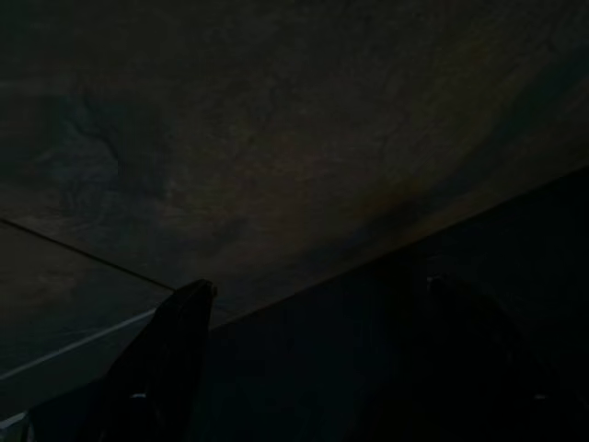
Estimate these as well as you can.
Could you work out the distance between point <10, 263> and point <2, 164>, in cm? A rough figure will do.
Straight line: 10 centimetres.

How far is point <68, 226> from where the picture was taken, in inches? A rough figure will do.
Looks like 9 inches.

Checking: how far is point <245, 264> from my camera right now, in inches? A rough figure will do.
Close to 16 inches.

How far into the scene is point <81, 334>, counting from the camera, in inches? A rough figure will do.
Somewhere near 16 inches.

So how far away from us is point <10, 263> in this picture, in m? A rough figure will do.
0.23 metres, roughly.

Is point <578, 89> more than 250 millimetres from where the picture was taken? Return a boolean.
True

